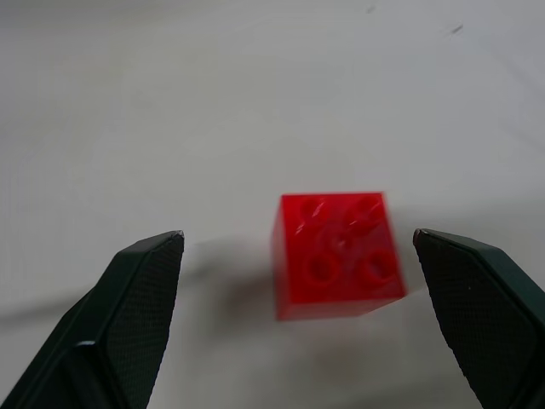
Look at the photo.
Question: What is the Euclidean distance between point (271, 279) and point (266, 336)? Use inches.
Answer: 0.7 inches

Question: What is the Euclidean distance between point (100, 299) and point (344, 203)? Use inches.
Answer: 2.6 inches

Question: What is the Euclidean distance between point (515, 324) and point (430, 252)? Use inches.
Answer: 1.1 inches

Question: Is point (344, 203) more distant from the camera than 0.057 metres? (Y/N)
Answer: Y

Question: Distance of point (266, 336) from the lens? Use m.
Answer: 0.104 metres

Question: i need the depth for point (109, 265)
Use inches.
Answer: 2.8 inches

